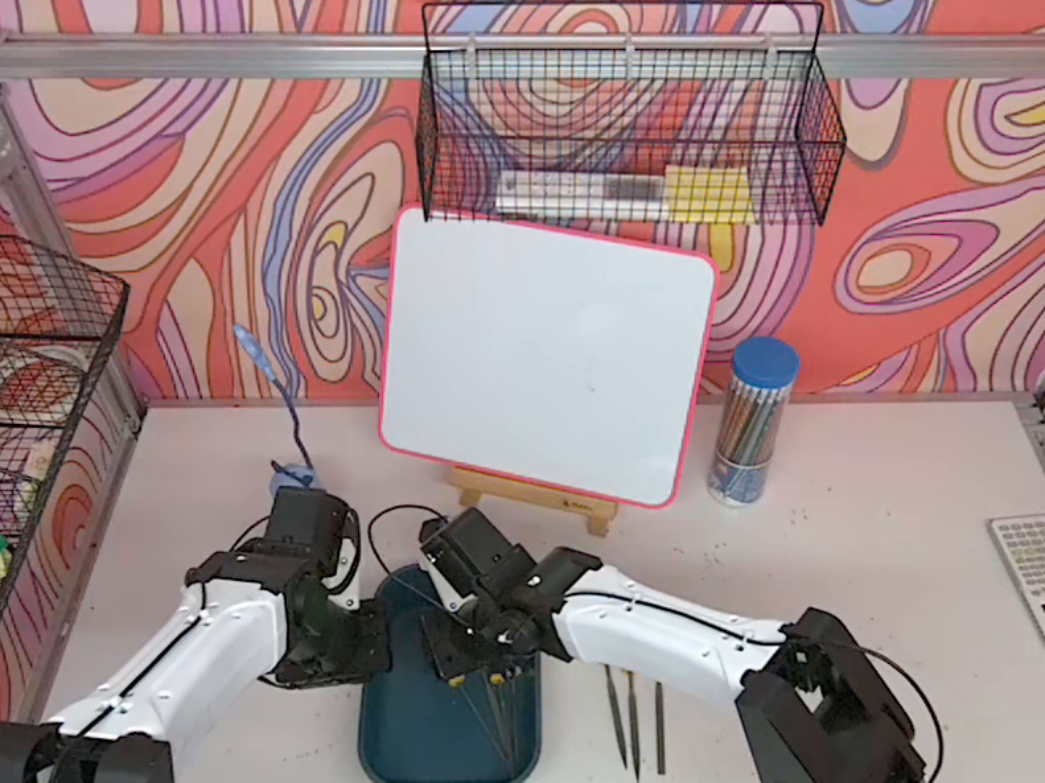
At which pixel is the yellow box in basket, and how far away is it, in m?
(691, 204), 0.844 m
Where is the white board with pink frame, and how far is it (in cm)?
(588, 378), 102.0 cm
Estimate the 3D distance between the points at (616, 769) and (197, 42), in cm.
79.3
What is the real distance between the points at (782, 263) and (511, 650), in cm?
61.2
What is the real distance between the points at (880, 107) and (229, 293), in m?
0.747
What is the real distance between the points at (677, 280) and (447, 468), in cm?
33.6
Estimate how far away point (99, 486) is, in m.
1.197
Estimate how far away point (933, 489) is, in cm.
114.1
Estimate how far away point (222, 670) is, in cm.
57.3
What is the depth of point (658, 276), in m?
0.957
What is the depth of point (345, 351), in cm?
120.6
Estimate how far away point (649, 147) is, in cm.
101.1
